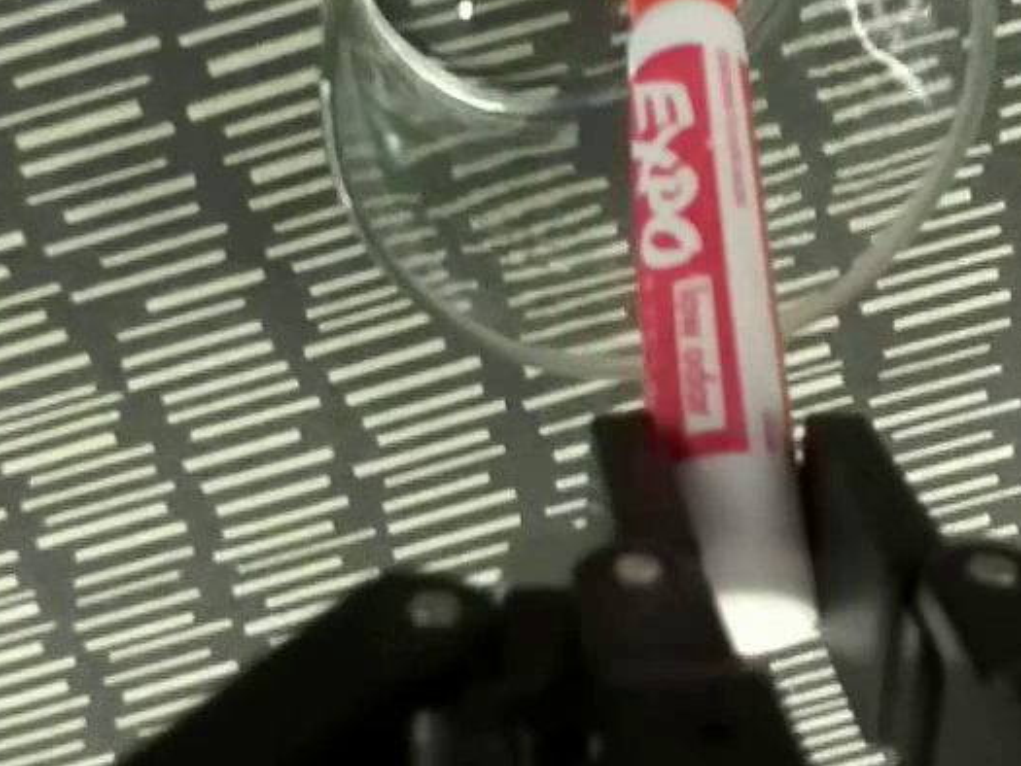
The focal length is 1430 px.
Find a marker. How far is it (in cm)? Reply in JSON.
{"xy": [712, 345], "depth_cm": 17.2}
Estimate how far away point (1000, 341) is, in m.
0.296
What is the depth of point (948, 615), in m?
0.121
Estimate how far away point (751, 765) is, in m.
0.094
